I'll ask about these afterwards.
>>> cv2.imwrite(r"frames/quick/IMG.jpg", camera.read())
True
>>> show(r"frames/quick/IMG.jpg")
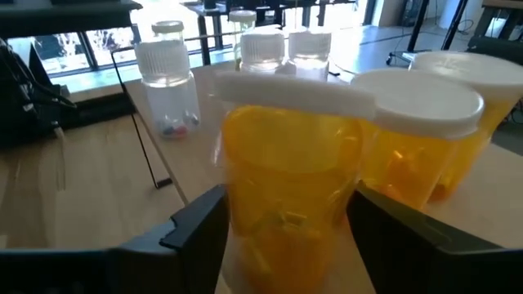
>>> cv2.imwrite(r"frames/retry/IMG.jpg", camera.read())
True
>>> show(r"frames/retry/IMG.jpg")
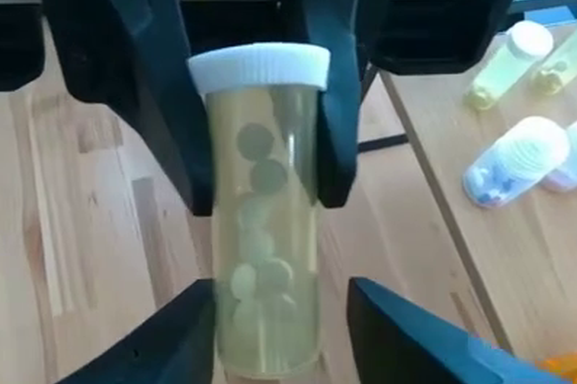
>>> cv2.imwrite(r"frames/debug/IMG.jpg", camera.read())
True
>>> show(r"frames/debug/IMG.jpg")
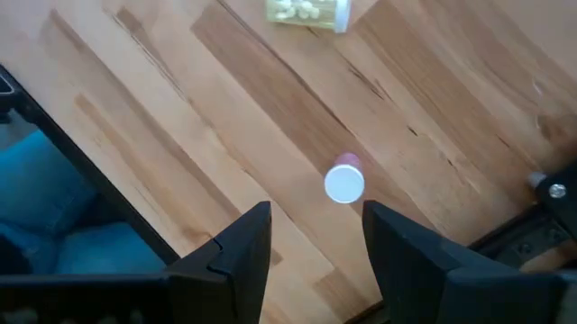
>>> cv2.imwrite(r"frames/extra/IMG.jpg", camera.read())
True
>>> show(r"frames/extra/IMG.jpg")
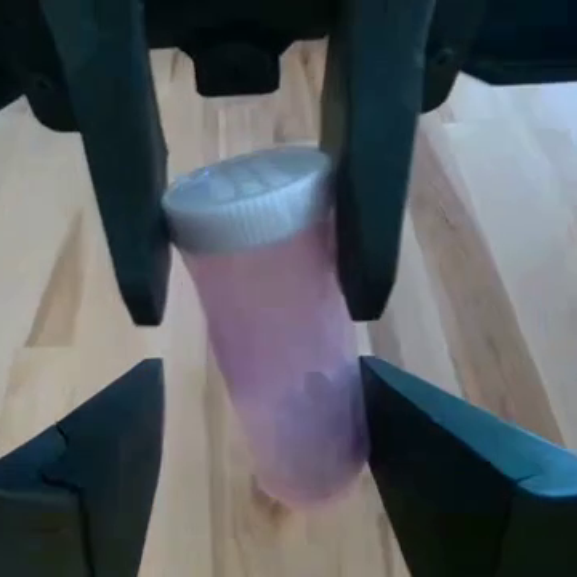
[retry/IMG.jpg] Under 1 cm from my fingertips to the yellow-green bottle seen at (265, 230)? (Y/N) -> N
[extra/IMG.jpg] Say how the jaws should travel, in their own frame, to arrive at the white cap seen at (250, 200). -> left 1 cm / up 4 cm / back 2 cm
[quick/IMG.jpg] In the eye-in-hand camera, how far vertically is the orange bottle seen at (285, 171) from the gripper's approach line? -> up 2 cm
